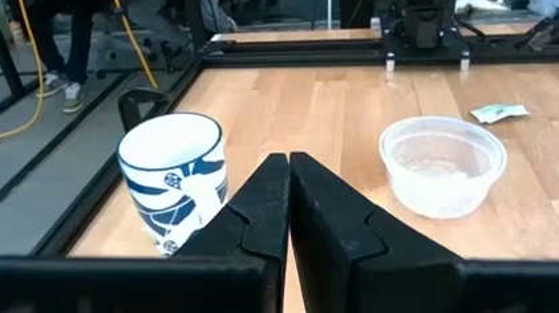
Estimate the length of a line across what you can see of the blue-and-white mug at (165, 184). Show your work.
True size ≈ 7.7 cm
Edges: (131, 197), (225, 162)
Size in the image = √((225 - 131)² + (197 - 162)²) = 100 px
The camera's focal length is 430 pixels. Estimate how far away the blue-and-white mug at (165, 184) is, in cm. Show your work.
Distance = focal length × true size / size in the image = 430 × 7.7 / 100 = 33.1 cm
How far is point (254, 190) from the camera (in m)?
0.081
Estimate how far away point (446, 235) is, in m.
0.365
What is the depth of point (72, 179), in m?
2.023
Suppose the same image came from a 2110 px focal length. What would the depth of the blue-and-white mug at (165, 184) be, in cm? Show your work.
Distance = focal length × true size / size in the image = 2110 × 7.7 / 100 = 162.5 cm
